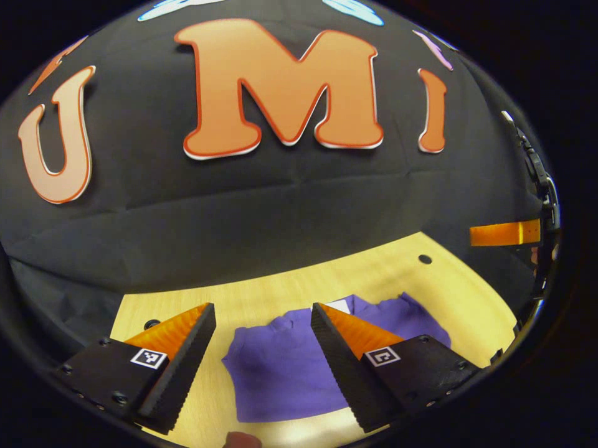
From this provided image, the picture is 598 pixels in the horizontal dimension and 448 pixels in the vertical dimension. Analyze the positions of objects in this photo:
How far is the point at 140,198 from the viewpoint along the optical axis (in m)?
0.267

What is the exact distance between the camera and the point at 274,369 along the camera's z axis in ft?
0.930

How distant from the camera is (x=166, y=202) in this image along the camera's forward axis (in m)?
0.292

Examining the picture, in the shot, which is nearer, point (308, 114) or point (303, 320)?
point (308, 114)

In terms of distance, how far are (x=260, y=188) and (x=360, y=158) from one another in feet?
0.710

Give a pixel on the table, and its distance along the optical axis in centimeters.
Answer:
(261, 292), 50.3 centimeters

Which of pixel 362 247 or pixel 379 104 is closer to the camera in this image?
pixel 379 104

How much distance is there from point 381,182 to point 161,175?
0.463 metres

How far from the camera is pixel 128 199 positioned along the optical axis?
25.8 cm

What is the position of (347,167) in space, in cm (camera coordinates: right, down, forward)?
(10.2, -12.8, 38.2)

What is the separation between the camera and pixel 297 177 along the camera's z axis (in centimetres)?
35.6

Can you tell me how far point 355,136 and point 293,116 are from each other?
0.129 metres

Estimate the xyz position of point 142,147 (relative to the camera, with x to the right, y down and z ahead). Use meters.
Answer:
(-0.237, -0.144, 0.220)

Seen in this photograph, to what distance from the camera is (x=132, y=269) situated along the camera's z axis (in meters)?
0.348

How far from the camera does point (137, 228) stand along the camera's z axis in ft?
0.972

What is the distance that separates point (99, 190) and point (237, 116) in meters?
0.295

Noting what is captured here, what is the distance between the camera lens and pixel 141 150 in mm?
222

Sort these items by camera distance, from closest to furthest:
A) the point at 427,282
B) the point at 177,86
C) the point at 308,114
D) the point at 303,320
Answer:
the point at 177,86 → the point at 308,114 → the point at 303,320 → the point at 427,282
